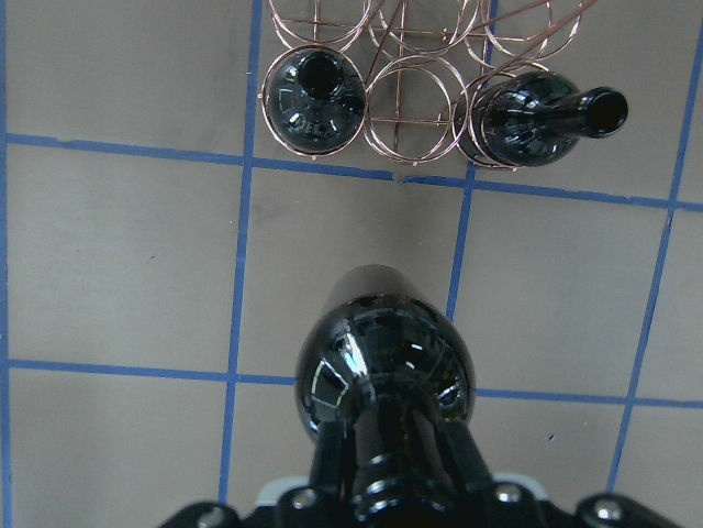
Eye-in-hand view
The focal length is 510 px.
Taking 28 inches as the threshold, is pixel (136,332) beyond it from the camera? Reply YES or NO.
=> NO
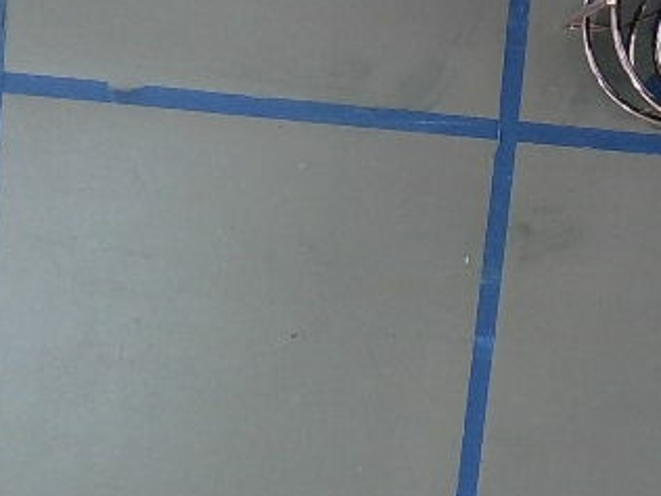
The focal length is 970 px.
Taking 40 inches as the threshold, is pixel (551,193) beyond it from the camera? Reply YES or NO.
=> NO
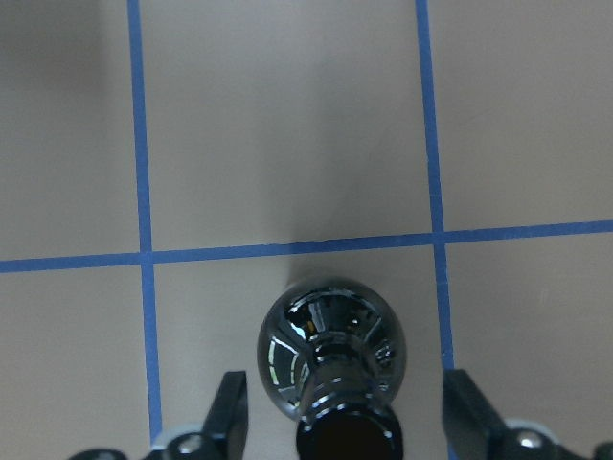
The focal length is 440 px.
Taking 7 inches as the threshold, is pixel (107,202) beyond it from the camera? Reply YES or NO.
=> YES
